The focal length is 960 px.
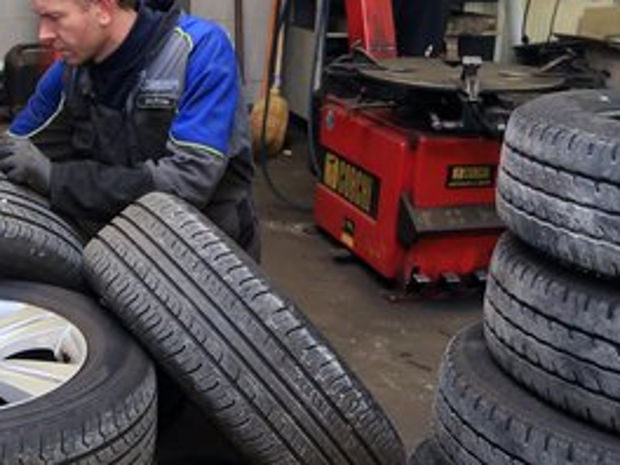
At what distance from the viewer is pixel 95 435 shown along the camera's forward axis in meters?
1.47

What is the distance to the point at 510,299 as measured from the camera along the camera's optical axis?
1.71 meters

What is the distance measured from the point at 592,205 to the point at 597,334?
20 centimetres

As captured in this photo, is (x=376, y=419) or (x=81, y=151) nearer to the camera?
(x=376, y=419)

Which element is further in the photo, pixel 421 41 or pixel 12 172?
pixel 421 41

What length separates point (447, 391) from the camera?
1809mm

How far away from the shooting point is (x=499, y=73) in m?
3.63

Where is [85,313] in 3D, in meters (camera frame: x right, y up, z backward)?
(-0.44, -0.16, -1.84)

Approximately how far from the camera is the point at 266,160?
5018 millimetres

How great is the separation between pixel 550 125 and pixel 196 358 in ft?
2.29

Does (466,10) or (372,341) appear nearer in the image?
(372,341)

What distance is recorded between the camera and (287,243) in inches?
160

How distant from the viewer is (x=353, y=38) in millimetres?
4205

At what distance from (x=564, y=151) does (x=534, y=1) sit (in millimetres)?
4643

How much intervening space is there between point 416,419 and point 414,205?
96 centimetres

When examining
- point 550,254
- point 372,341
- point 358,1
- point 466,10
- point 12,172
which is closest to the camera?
point 550,254

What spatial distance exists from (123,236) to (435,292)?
6.34ft

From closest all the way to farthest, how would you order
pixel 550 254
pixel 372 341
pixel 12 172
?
1. pixel 550 254
2. pixel 12 172
3. pixel 372 341

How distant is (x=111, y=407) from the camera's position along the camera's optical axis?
5.01 feet

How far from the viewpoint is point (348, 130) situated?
379 cm

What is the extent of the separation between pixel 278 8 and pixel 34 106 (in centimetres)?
289

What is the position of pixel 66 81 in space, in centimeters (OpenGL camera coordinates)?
(-64, 40, -250)

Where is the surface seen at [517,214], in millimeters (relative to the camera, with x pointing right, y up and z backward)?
(341, 29, -1703)
